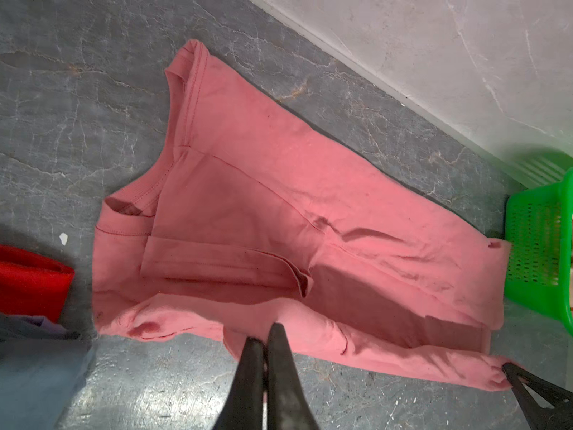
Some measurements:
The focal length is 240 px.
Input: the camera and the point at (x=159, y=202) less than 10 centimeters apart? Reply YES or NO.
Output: NO
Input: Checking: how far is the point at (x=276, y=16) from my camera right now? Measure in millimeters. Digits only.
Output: 319
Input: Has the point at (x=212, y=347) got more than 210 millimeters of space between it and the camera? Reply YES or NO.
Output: YES
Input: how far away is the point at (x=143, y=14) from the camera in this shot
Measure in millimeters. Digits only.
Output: 247
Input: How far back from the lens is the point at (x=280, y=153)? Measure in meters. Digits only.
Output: 0.306
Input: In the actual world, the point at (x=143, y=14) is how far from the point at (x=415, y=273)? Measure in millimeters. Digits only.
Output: 488
